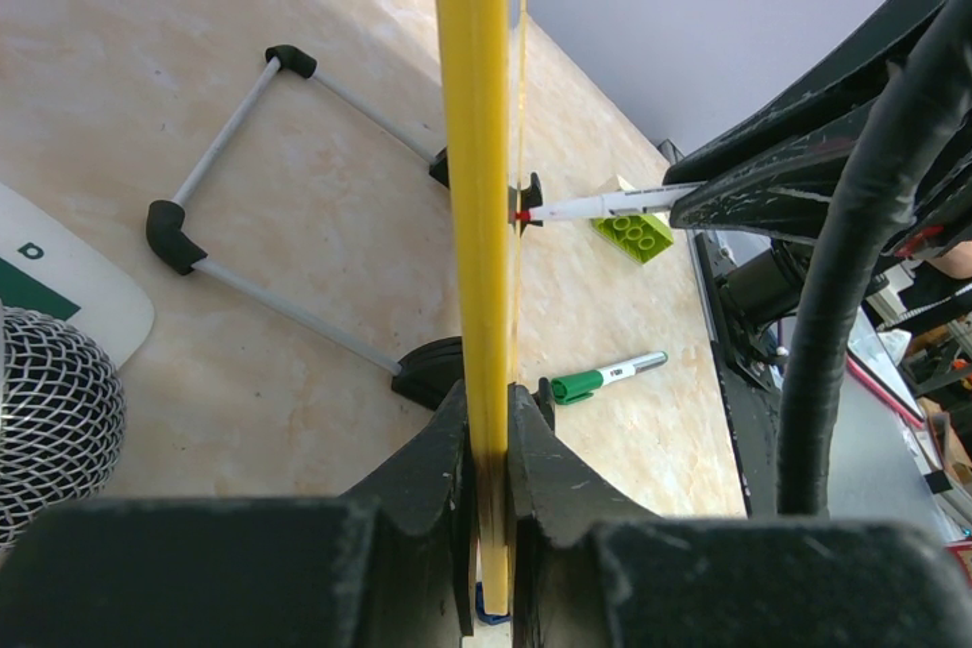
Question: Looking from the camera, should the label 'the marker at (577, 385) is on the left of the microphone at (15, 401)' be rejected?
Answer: yes

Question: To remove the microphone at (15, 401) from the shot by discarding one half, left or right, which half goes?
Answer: left

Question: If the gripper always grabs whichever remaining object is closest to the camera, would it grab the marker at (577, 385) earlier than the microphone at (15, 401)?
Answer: no

